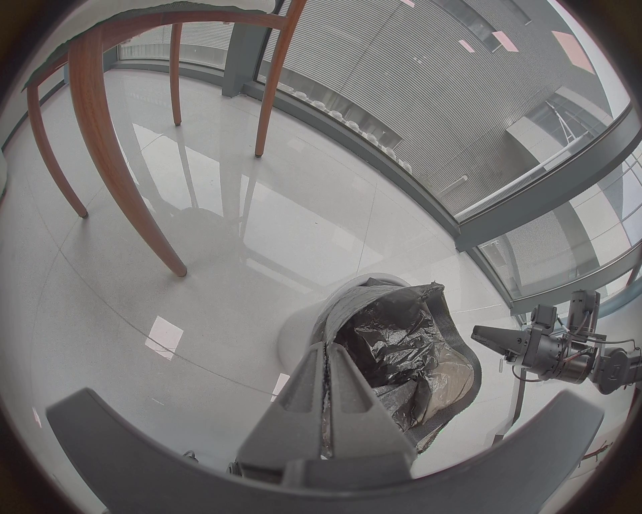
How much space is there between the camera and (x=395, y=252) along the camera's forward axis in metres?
0.58

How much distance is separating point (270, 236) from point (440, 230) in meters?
0.89

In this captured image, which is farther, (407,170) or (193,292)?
(407,170)

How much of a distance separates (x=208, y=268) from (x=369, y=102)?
2.515 feet

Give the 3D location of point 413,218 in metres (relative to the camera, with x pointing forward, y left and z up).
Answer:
(0.720, -0.415, 0.176)

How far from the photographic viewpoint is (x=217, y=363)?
27.8 centimetres

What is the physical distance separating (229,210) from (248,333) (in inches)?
10.99

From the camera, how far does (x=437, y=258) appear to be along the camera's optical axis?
28.32 inches

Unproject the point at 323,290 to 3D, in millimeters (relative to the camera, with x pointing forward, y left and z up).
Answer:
(419, -4, -81)

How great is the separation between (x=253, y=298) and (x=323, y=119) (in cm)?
71.2

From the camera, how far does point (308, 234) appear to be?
0.45 m

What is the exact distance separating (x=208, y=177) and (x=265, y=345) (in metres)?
0.42

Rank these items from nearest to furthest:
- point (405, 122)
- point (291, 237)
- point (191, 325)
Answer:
1. point (191, 325)
2. point (291, 237)
3. point (405, 122)

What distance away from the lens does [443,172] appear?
2.182ft

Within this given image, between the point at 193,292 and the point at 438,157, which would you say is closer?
the point at 193,292

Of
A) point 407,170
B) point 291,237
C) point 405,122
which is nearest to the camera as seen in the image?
point 291,237

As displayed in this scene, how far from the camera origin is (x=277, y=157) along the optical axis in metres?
0.48

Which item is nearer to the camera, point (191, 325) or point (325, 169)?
point (191, 325)

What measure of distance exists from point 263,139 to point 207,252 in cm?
32.3

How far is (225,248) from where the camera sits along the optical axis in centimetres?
34.8

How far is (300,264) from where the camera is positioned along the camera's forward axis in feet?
1.36

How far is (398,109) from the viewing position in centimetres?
49.8

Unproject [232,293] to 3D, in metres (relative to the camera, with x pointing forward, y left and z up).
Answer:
(0.330, 0.183, -0.074)
